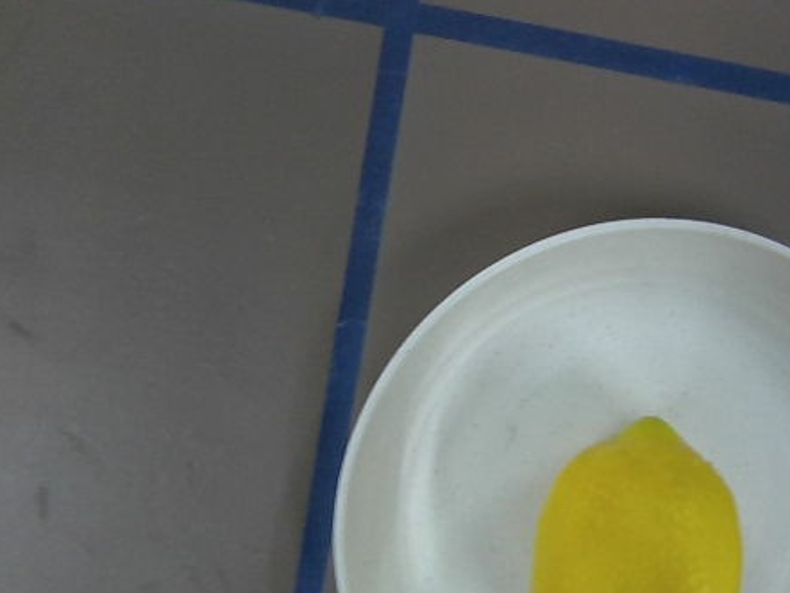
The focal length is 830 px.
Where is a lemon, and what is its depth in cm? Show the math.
Location: (637, 579)
Endpoints: (533, 576), (740, 576)
Span in pixels = 740 - 533 = 207 px
Physical span ≈ 5.9 cm
Depth = focal length · physical span / span in pixels = 830 · 5.9 / 207 = 23.7 cm
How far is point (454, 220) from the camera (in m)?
0.277
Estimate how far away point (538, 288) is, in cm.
26.6
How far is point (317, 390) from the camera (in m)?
0.280
